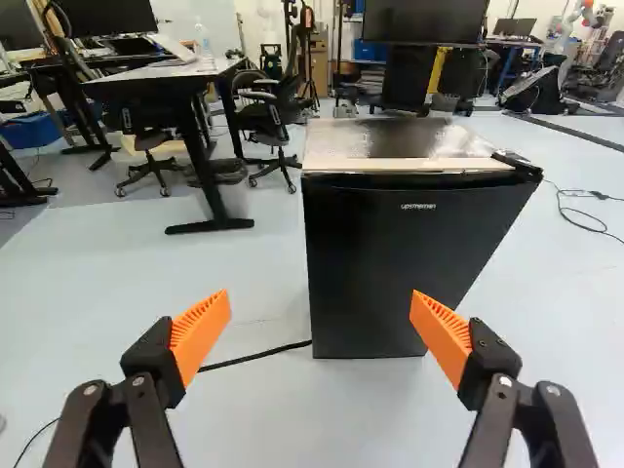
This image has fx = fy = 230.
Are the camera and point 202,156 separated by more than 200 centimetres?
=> No.
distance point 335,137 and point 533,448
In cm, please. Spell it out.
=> Sixty-two centimetres.
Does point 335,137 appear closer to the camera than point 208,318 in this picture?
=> No.
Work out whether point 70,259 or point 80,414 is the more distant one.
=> Point 70,259.
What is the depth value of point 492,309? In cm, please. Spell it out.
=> One hundred eight centimetres.
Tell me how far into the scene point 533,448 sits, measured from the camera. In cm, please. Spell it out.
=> Nine centimetres.
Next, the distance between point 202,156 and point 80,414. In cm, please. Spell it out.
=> One hundred twelve centimetres.
